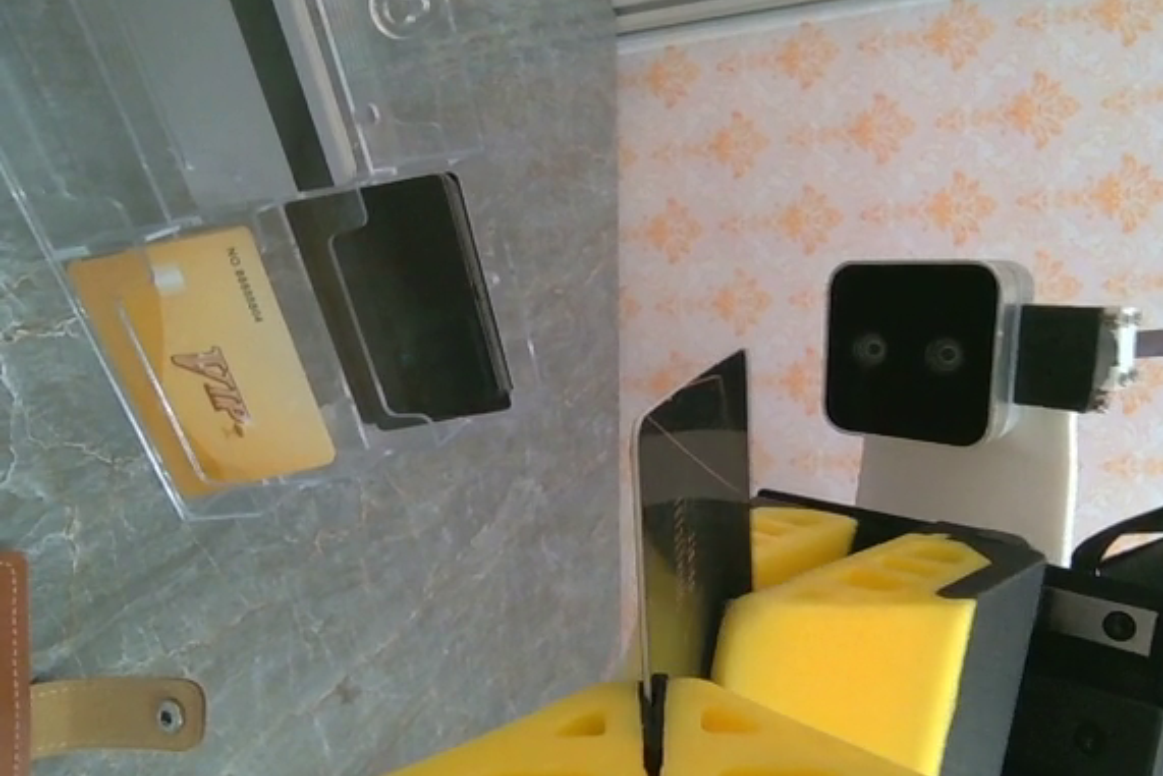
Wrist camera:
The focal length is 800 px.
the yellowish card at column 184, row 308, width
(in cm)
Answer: Probably around 5.6 centimeters.
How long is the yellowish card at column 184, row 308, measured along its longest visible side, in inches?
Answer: around 3.3 inches
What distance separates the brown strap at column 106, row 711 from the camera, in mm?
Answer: Maybe 238 millimeters.
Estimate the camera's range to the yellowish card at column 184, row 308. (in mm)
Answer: That's 255 millimeters.
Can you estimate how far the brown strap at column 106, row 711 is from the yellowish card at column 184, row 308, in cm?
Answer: Estimated: 12.5 centimeters.
